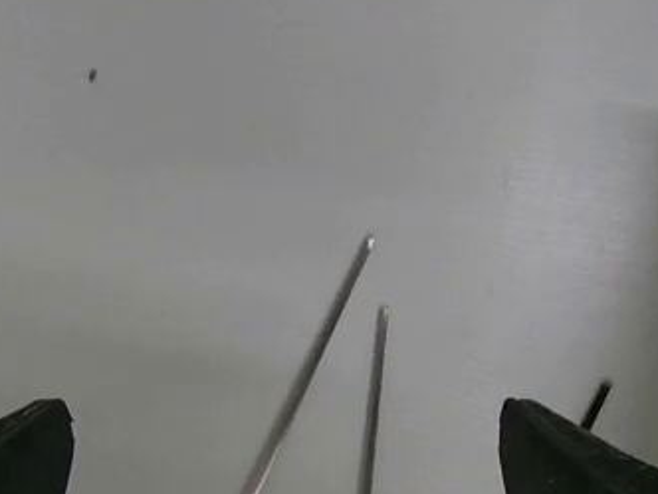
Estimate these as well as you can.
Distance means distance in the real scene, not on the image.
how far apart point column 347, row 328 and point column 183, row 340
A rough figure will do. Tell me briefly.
0.07 m or so.

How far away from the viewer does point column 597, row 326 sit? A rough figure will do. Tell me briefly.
Estimated at 0.30 m.

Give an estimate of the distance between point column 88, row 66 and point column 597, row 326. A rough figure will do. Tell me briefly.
That's roughly 0.23 m.

